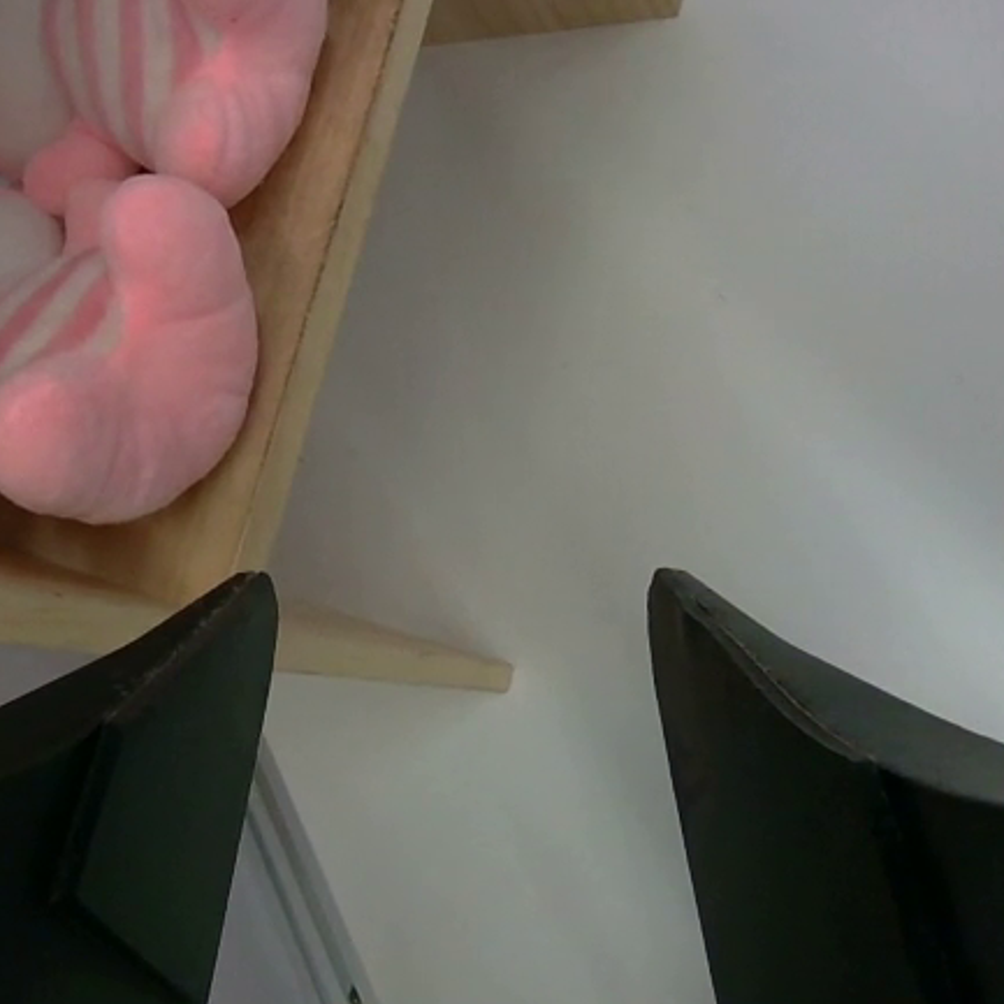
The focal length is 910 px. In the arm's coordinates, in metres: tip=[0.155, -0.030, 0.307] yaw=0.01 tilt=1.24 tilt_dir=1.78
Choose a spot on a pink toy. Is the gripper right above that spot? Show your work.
Pink toy: pixel (82, 49)
Where the gripper would land: (804, 704)
Error right in the picture ≈ -0.145 m
Error up in the picture ≈ 0.192 m
Picture right, in the arm's axes = (cos(yaw), sin(yaw)) = (cos(0.01), sin(0.01)) = (1.000, 0.010)
Picture up, in the arm's axes = (-sin(yaw), cos(yaw)) = (-0.010, 1.000)
Move = error right × picture right + error up × picture up = -0.145 × (1.000, 0.010) + 0.192 × (-0.010, 1.000) = (-0.147, 0.191) m
New position = tip + move = (0.155, -0.030) + (-0.147, 0.191) = (0.008, 0.161) m
Distance to move = √((-0.147)² + 0.191²) = 0.241 m
Lined up (within 0.02 m)? 0.241 ≥ 0.02, so no
